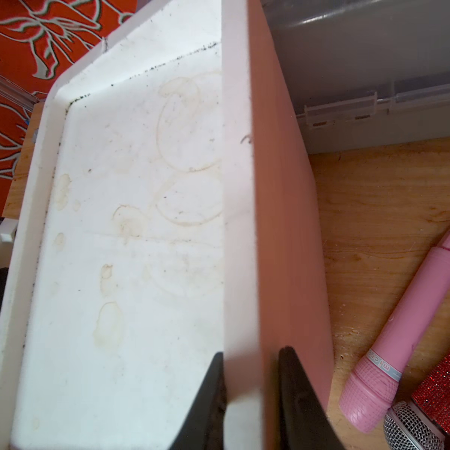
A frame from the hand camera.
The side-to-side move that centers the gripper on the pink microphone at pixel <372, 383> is 12.1 centimeters to the right.
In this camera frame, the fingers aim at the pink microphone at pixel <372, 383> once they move down.
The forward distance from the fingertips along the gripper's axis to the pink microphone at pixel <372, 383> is 10.4 centimeters.
